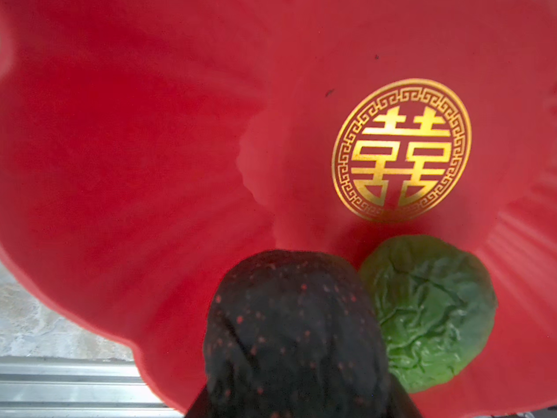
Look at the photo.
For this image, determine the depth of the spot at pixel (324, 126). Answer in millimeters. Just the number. 120
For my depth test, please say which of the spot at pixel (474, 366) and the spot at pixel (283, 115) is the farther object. spot at pixel (474, 366)
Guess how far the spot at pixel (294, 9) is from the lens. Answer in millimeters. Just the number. 101
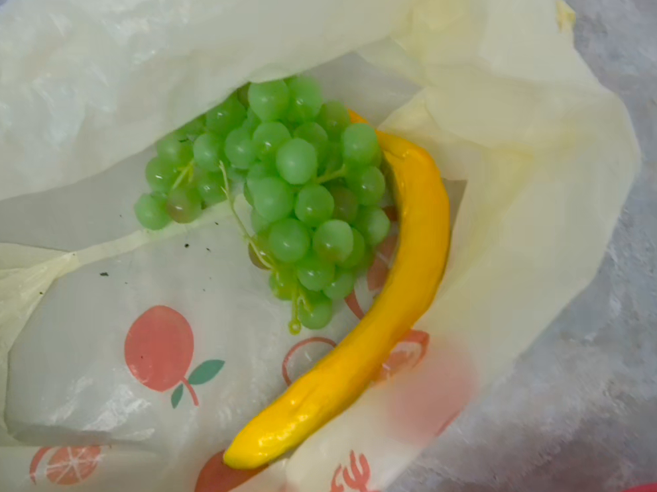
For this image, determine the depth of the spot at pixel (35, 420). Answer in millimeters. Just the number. 236
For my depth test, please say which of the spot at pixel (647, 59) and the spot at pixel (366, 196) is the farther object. spot at pixel (647, 59)
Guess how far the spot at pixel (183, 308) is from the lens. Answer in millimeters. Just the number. 247
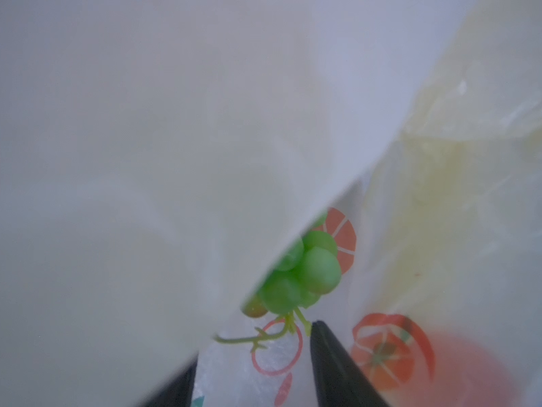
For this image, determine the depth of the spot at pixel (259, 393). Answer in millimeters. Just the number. 148
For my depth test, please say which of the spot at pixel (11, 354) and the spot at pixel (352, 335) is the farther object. spot at pixel (352, 335)
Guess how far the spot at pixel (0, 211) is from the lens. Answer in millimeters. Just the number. 104
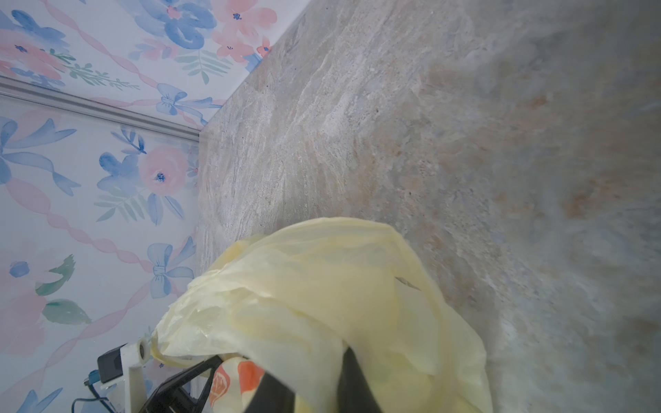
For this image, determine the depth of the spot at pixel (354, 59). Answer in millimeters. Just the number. 263
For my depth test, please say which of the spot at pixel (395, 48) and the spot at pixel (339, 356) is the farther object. spot at pixel (395, 48)
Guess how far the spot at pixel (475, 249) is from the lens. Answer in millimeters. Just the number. 165
